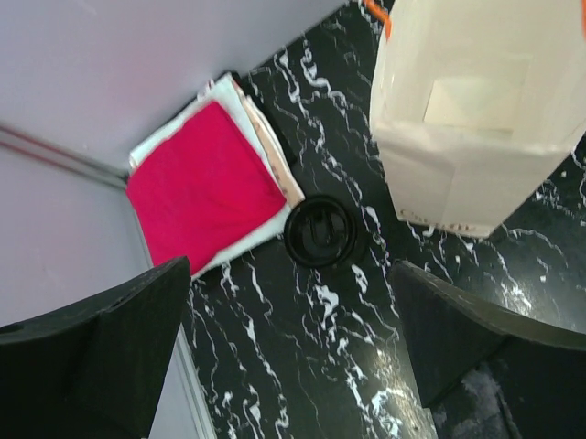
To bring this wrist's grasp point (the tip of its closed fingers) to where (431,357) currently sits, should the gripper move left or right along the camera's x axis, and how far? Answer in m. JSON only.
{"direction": "right", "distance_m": 0.043}

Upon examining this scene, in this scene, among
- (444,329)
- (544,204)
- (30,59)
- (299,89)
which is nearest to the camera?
(444,329)

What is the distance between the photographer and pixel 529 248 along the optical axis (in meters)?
0.412

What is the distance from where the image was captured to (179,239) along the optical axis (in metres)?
0.530

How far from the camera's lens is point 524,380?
65 millimetres

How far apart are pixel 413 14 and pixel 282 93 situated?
1.104 feet

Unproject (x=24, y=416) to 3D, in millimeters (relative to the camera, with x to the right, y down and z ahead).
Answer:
(-48, 34, 63)

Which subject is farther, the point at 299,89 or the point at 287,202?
the point at 299,89

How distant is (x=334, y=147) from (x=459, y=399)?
472mm

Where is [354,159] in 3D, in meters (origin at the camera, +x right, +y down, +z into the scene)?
(0.088, -0.092, 0.518)

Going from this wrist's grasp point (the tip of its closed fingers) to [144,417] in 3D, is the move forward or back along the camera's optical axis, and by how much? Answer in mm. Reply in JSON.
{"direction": "back", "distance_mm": 42}

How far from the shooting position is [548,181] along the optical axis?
0.419m

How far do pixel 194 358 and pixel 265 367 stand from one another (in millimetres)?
123

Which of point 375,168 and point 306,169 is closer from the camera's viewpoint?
point 375,168

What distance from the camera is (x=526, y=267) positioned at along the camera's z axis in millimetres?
409

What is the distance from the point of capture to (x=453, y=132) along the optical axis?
210mm

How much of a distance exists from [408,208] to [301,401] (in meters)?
0.291

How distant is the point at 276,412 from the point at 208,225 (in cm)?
27.5

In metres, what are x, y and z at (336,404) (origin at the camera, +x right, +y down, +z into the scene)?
(0.054, 0.233, 0.455)

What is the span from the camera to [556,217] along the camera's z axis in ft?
1.340

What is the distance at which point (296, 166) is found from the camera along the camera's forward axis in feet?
1.809

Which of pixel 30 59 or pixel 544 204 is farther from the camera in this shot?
pixel 30 59

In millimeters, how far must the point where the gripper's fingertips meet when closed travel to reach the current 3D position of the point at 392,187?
225

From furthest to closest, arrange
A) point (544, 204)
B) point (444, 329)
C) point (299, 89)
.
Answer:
1. point (299, 89)
2. point (544, 204)
3. point (444, 329)

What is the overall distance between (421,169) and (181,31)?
16.77 inches

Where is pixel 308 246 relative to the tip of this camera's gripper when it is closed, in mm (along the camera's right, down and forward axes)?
(18, 9, 277)

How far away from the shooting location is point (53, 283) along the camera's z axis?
19.00 inches
